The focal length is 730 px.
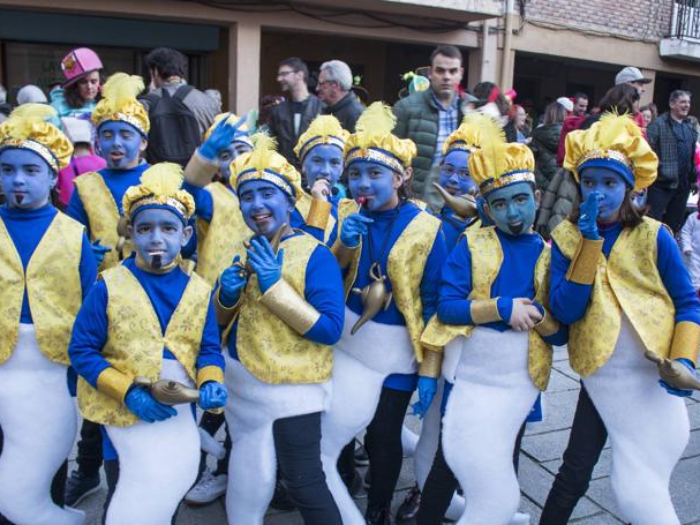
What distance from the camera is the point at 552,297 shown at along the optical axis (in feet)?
8.77

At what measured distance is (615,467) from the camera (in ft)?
8.82

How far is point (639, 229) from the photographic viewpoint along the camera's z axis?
2671mm

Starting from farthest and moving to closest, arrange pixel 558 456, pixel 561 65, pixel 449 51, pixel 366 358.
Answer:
1. pixel 561 65
2. pixel 449 51
3. pixel 558 456
4. pixel 366 358

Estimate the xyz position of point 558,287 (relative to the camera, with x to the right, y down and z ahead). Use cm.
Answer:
(75, 9, 265)

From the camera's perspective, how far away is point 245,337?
8.89 feet

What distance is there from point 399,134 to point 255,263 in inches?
110

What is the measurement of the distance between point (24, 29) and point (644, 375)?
30.4ft

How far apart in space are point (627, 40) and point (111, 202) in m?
12.6

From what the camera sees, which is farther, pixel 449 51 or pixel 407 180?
pixel 449 51

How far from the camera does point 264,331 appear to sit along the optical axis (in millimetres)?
2651

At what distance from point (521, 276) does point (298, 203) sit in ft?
3.88

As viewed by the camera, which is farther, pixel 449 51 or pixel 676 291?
pixel 449 51

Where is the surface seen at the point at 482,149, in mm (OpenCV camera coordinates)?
(494, -422, 2728)

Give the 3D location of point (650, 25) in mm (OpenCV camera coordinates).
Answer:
(5706, -4483, 13922)

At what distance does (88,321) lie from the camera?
7.88 feet

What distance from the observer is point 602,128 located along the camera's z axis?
2618 mm

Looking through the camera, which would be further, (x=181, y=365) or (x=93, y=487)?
(x=93, y=487)

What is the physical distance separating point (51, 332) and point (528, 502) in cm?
232

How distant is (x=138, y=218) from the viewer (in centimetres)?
248

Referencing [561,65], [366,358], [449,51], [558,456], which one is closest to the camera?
[366,358]

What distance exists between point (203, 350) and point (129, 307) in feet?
1.01

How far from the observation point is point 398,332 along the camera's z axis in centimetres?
294
